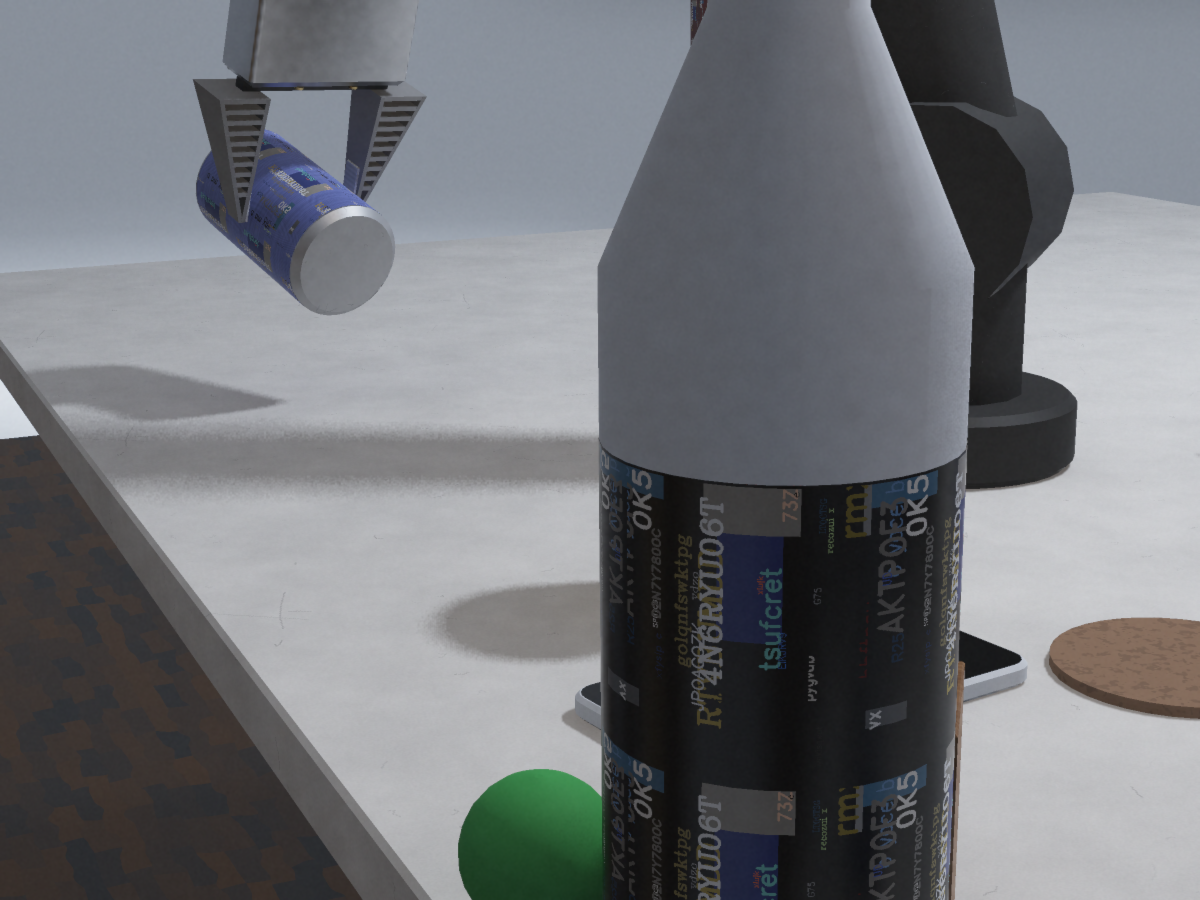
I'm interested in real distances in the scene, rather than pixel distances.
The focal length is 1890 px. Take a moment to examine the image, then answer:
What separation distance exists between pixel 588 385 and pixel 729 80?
76.4cm

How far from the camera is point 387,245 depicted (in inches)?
41.22

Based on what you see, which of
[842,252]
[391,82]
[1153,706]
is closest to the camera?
[842,252]

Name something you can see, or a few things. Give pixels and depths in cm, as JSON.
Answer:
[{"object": "can", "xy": [304, 229], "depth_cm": 101.6}]

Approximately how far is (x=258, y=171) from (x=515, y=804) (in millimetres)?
655

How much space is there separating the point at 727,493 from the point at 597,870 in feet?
0.506

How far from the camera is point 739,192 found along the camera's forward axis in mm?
352

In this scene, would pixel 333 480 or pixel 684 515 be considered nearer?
pixel 684 515

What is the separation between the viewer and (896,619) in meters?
0.369

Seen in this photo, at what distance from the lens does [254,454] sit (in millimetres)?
971

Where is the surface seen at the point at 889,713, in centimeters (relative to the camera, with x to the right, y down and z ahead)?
(5.7, 5.2, 37.3)

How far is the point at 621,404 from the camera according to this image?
37.3 centimetres

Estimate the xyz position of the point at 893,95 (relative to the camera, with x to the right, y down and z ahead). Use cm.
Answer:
(5.6, -6.8, 36.3)

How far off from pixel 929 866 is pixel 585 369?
2.580 feet

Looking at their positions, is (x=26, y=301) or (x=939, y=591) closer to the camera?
(x=939, y=591)

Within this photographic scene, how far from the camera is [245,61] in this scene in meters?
0.996

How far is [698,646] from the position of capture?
369 millimetres

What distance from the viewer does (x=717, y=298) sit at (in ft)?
1.150
